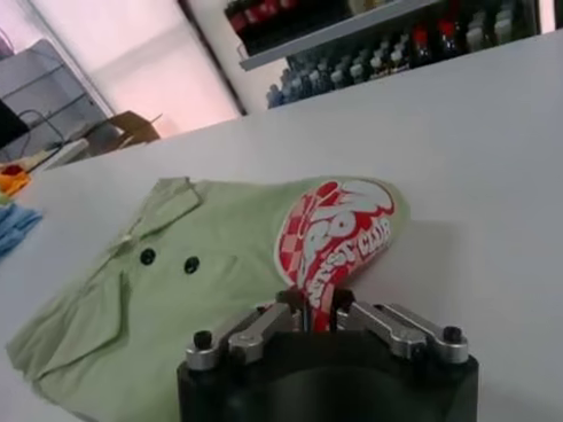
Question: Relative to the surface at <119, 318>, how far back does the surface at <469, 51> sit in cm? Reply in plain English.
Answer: Depth difference is 69.3 cm.

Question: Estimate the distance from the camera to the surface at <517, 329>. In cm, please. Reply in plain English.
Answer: Somewhere near 16.8 cm.

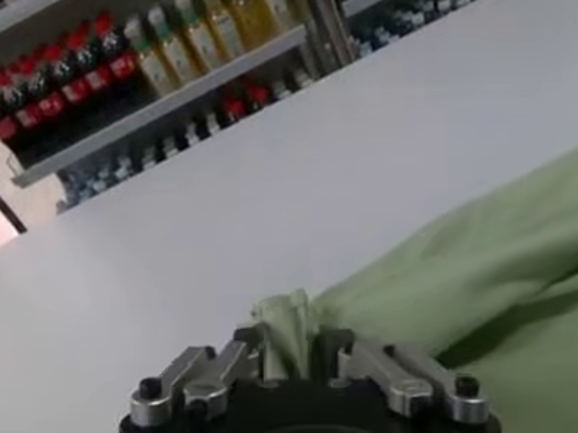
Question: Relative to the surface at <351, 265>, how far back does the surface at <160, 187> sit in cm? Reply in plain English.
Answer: Depth difference is 24.1 cm.

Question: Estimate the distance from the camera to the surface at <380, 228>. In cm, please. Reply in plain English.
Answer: Somewhere near 34.0 cm.

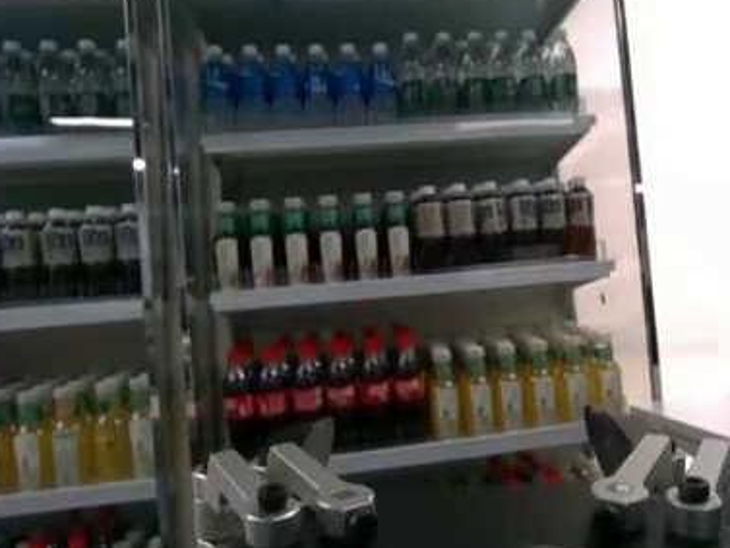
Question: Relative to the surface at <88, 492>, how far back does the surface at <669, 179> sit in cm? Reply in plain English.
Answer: Depth difference is 64.3 cm.

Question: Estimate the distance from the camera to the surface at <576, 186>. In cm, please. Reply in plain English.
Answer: Somewhere near 141.8 cm.

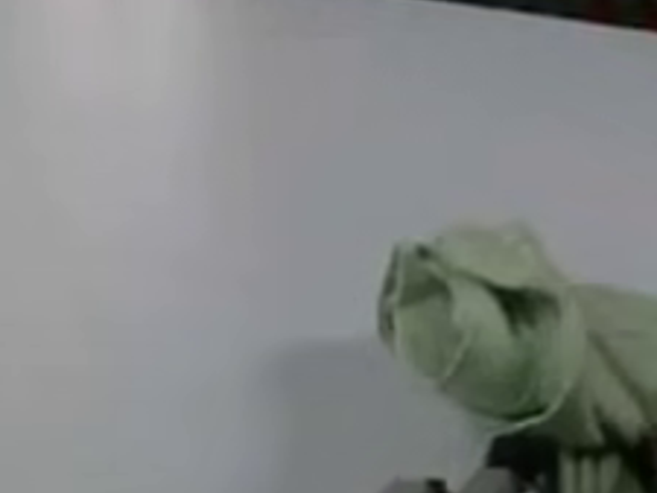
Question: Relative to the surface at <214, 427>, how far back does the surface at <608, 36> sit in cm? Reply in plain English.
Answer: Depth difference is 33.0 cm.

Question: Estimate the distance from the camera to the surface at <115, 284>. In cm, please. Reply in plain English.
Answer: Somewhere near 31.4 cm.

